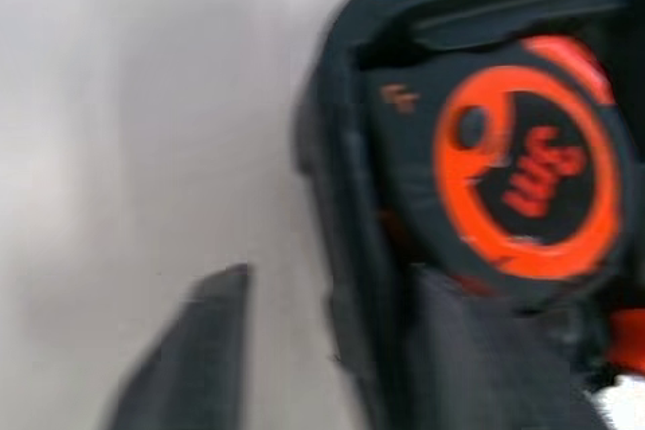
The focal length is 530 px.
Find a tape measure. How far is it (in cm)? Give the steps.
Location: (503, 145)
Edge pixels: (482, 54), (535, 307)
Span in the image = sqrt((535 - 482)**2 + (307 - 54)**2) = 258 px
Real span ~ 5.2 cm
Depth = focal length * real span / span in the image = 530 * 5.2 / 258 = 10.7 cm
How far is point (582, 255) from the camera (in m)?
0.107
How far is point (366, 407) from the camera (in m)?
0.102
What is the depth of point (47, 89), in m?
0.122
